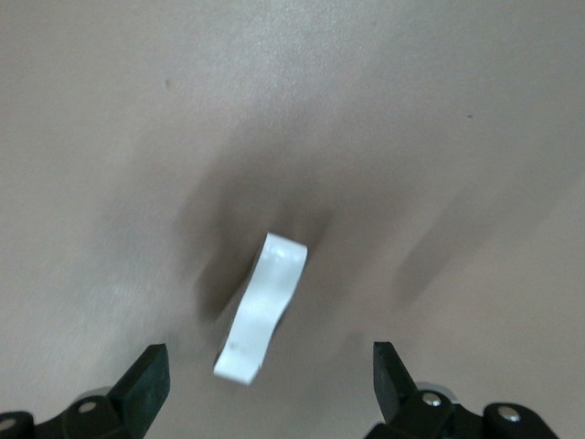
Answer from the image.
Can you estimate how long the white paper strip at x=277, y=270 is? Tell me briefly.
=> 2.6 inches.
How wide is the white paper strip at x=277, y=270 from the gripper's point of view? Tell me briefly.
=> Somewhere near 0.7 inches.
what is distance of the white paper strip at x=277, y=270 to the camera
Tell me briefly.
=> Depth: 5.6 inches.
